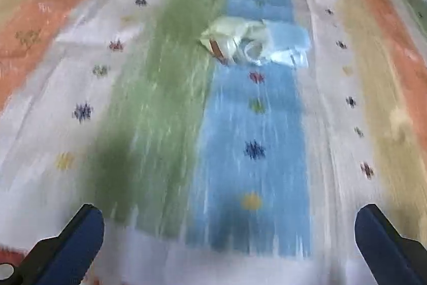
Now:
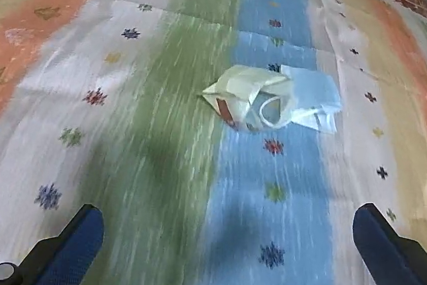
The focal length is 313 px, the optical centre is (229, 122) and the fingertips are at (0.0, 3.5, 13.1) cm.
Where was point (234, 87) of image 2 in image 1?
[222, 28]
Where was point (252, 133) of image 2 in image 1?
[239, 68]
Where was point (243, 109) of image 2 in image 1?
[231, 48]
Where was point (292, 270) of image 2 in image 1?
[272, 162]
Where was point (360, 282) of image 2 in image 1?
[330, 175]
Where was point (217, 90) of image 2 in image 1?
[209, 33]
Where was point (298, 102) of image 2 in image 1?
[275, 43]
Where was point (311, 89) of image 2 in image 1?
[287, 36]
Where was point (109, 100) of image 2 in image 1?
[127, 47]
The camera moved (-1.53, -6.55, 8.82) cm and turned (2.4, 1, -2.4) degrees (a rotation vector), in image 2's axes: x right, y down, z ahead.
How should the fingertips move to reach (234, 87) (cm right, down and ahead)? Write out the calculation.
In image 1: (222, 28)
Lens distortion: too large to triangulate
Depth by eye ≈ 29.5 cm
Right of the camera ≈ 0.6 cm
Down from the camera ≈ -3.4 cm
From the fingertips = (right, down, depth) - fingertips = (0.6, -3.4, 29.5) - (0.0, 3.5, 13.1) = (0.6, -6.9, 16.4) cm
Between the fingers? no
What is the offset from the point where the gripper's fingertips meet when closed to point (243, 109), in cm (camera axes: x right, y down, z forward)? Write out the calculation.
In image 1: (231, 48)
Lens distortion: small
Without the rotation = (231, 48) rotated by (-2.4, -1, 2.4) degrees = (228, 62)
Parallax in y = 62 - 109 = -47 px
Pixels from centre = 62 - 122 = -60 px
Depth = (focal length × move down - pixels from centre × move ahead) / parallax = (313 × (-6.55) - (-60) × 8.82) / (-47) = (-2050.15 - (-529.2)) / (-47) = -1520.95 / (-47) = 32.4 cm
Right of the camera = (x - centre x) × depth / focal length = (243 - 229) × 32.4 / 313 = 1.4 cm
Down from the camera = (y - centre y) × depth / focal length = (109 - 122) × 32.4 / 313 = -1.3 cm
From the fingertips = (right, down, depth) - fingertips = (1.4, -1.3, 32.4) - (0.0, 3.5, 13.1) = (1.4, -4.8, 19.3) cm
Between the fingers? no
